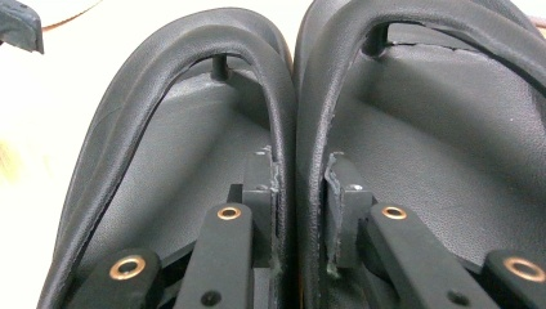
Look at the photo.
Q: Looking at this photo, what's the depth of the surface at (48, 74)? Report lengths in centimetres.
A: Its depth is about 28.3 cm.
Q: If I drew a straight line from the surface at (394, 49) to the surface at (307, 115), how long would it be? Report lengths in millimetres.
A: 123 mm
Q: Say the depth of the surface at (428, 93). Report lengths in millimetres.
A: Maybe 165 mm.
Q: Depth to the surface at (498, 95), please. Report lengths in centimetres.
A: Its depth is about 16.2 cm.
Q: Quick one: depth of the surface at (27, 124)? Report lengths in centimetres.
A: Somewhere near 25.7 cm.
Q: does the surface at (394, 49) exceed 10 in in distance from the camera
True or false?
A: False.
